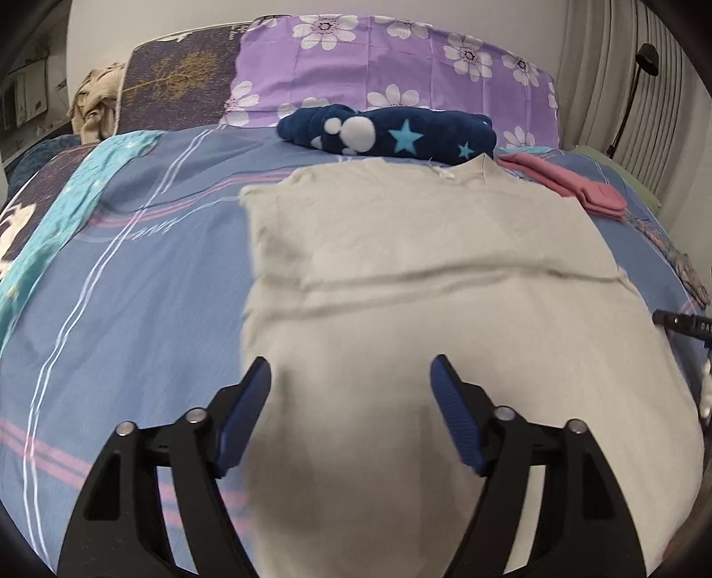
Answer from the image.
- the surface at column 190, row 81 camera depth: 63.5 cm
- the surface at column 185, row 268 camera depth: 19.6 cm
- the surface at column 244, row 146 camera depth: 45.4 cm
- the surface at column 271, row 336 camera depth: 14.9 cm
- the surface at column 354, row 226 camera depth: 23.0 cm
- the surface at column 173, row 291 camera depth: 17.9 cm
